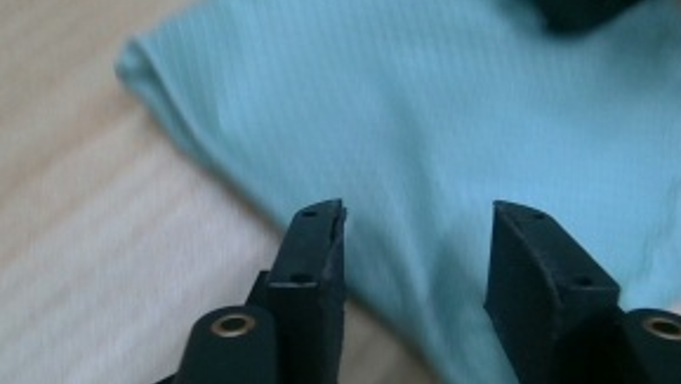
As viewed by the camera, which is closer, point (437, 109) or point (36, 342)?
point (36, 342)

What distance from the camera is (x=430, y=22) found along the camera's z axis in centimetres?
13.6

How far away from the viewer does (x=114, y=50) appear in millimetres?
139

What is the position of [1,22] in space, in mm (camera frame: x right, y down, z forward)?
(-90, -45, 142)

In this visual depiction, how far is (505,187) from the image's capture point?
108 mm

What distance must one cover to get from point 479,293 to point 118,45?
0.111m

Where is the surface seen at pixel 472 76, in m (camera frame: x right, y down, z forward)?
(0.035, -0.030, 0.134)

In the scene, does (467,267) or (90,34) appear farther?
(90,34)

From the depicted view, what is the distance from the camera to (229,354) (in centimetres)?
6.3

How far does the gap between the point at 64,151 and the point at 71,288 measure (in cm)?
3.4

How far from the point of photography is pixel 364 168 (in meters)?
0.113

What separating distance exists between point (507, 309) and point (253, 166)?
0.067 metres

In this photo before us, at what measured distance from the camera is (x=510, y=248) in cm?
8.3

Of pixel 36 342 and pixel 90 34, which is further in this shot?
pixel 90 34

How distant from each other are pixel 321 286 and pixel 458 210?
0.042 m

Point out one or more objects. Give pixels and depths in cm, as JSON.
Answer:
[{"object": "cloth", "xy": [434, 83], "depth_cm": 13.2}]

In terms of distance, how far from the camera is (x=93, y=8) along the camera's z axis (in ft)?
0.475

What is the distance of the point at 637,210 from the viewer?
122mm
